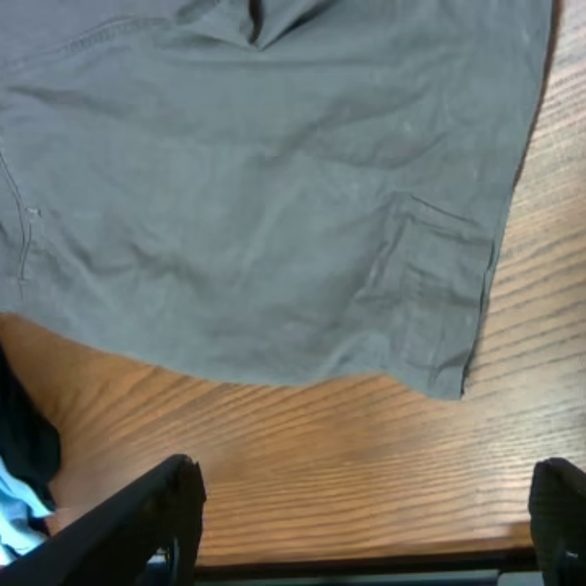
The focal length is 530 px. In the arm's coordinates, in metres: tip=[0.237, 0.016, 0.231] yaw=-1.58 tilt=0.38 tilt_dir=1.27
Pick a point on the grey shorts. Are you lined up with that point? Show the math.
Grey shorts: pixel (230, 163)
Going straight down, the gripper lands at: (516, 229)
Gap right in the image ≈ -0.198 m
Gap up in the image ≈ 0.030 m
Image right, in the arm's axes = (cos(yaw), sin(yaw)) = (cos(-1.58), sin(-1.58)) = (-0.009, -1.000)
Image up, in the arm's axes = (-sin(yaw), cos(yaw)) = (1.000, -0.009)
Move = gap right × image right + gap up × image up = -0.198 × (-0.009, -1.000) + 0.030 × (1.000, -0.009) = (0.032, 0.198) m
Goal = tip + move = (0.237, 0.016) + (0.032, 0.198) = (0.269, 0.214) m
Distance to move = √(0.032² + 0.198²) = 0.201 m
Lined up (within 0.02 m)? 0.201 ≥ 0.02, so no
